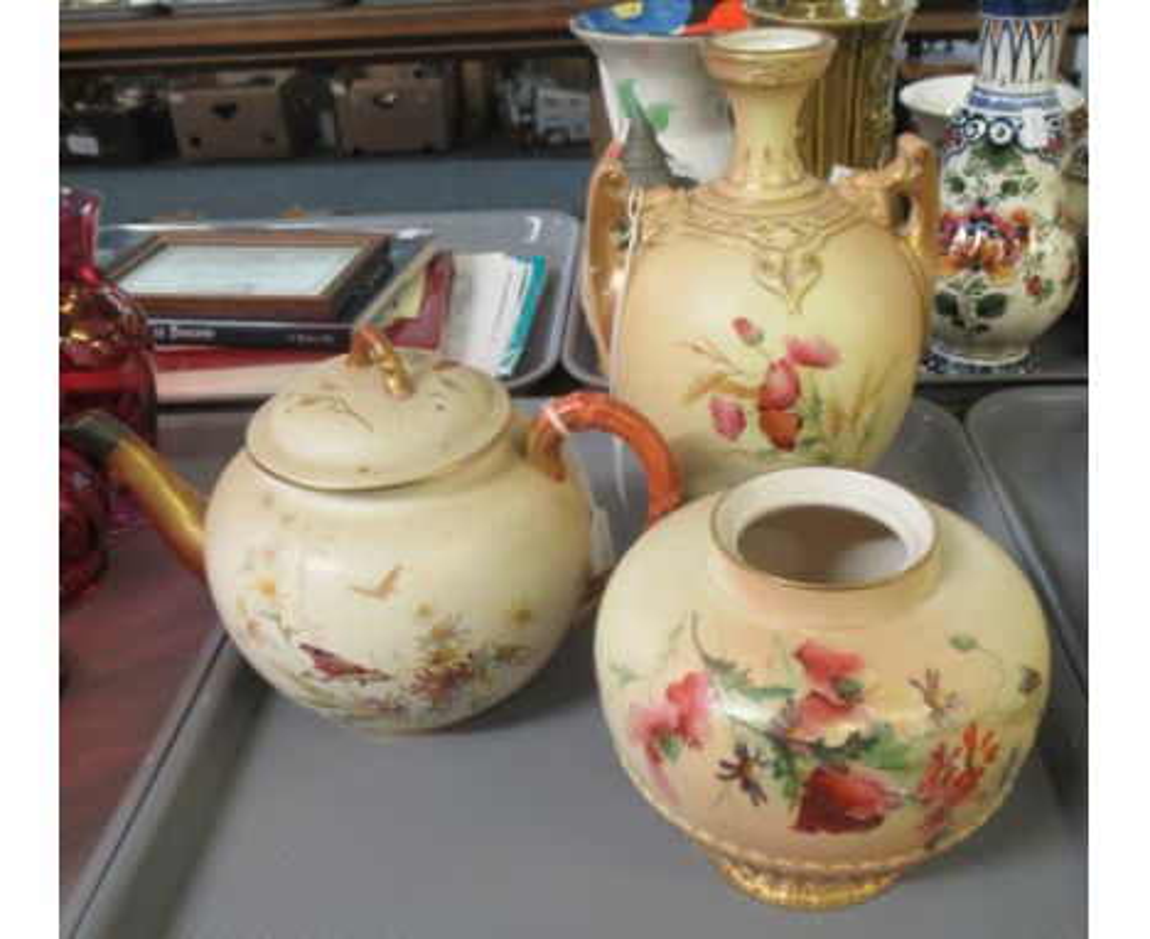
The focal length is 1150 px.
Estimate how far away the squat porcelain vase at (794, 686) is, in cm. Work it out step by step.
Endpoints: (596, 681), (1051, 681)
True size ~ 18.5 cm
Size in pixels = 1051 - 596 = 455 px
Depth = focal length * true size / size in pixels = 1150 * 18.5 / 455 = 46.8 cm
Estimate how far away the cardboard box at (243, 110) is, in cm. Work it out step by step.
Endpoints: (170, 119), (317, 112)
True size ~ 31.3 cm
Size in pixels = sqrt((317 - 170)**2 + (119 - 112)**2) = 147 px
Depth = focal length * true size / size in pixels = 1150 * 31.3 / 147 = 244.9 cm
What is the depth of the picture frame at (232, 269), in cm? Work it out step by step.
Endpoints: (107, 269), (367, 275)
True size ~ 24.0 cm
Size in pixels = sqrt((367 - 107)**2 + (275 - 269)**2) = 260 px
Depth = focal length * true size / size in pixels = 1150 * 24.0 / 260 = 106.2 cm
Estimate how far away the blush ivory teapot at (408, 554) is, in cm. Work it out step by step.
Endpoints: (61, 435), (664, 439)
True size ~ 29.5 cm
Size in pixels = sqrt((664 - 61)**2 + (439 - 435)**2) = 603 px
Depth = focal length * true size / size in pixels = 1150 * 29.5 / 603 = 56.3 cm
